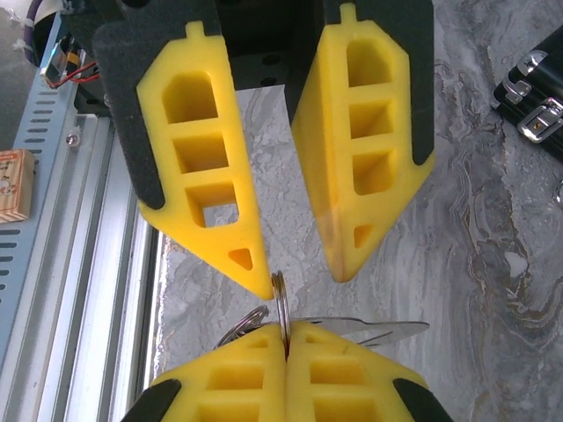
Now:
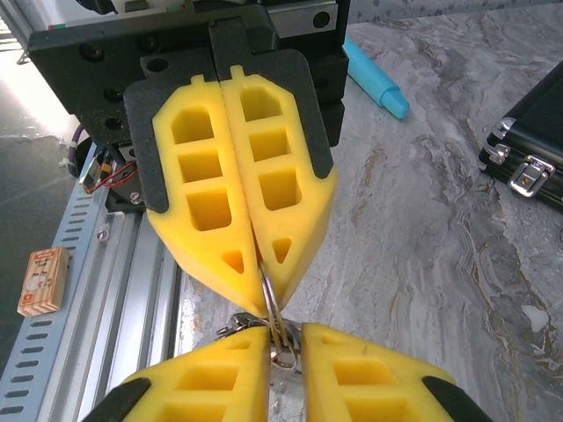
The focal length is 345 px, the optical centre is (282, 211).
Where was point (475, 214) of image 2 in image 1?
[477, 155]
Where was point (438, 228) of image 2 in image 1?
[438, 166]
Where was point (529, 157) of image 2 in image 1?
[549, 100]
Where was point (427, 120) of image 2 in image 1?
[445, 43]
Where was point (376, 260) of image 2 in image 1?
hidden
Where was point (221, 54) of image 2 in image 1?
moved
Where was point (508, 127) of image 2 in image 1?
[537, 63]
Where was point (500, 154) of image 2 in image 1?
[519, 92]
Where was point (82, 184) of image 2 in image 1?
[44, 75]
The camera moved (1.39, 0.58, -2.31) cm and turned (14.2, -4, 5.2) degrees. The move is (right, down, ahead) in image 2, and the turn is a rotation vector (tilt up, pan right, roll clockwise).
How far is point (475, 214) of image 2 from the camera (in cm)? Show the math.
In image 1: (477, 155)
Lens distortion: small
With the camera's turn undone = (477, 155) rotated by (-14.2, 4, -5.2) degrees = (504, 221)
Disparity in x = 504 - 475 = 29 px
Pixels from centre = 504 - 282 = 222 px
Depth = (focal length * move right - pixels from centre * move ahead) / disparity = (345 * 1.39 - 222 * (-2.31)) / 29 = (479.55 - (-512.82)) / 29 = 992.37 / 29 = 34.2 cm
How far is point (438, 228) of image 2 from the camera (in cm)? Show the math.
In image 1: (438, 166)
Lens distortion: small
With the camera's turn undone = (438, 166) rotated by (-14.2, 4, -5.2) degrees = (466, 236)
Disparity in x = 466 - 438 = 28 px
Pixels from centre = 466 - 282 = 184 px
Depth = (focal length * move right - pixels from centre * move ahead) / disparity = (345 * 1.39 - 184 * (-2.31)) / 28 = (479.55 - (-425.04)) / 28 = 904.59 / 28 = 32.3 cm
